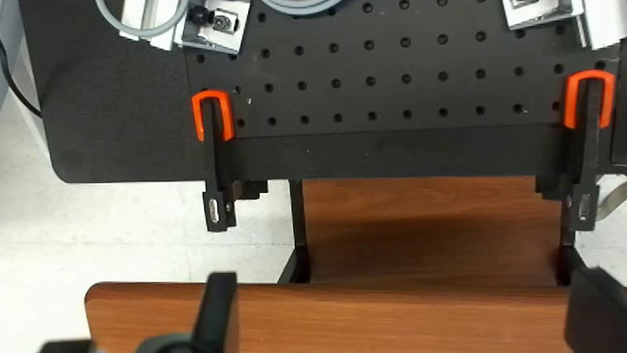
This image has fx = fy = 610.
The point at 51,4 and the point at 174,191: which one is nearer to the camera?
the point at 51,4

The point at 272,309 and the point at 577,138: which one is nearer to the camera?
the point at 577,138

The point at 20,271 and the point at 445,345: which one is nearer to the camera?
the point at 445,345

